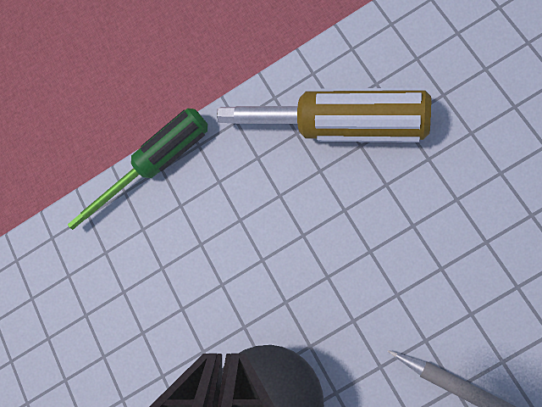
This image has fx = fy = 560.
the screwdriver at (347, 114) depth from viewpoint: 11.1 inches
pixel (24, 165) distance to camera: 46.9 inches
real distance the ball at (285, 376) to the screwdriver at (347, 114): 5.1 inches
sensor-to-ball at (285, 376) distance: 9.5 inches
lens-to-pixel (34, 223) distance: 13.3 inches
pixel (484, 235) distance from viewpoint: 11.0 inches
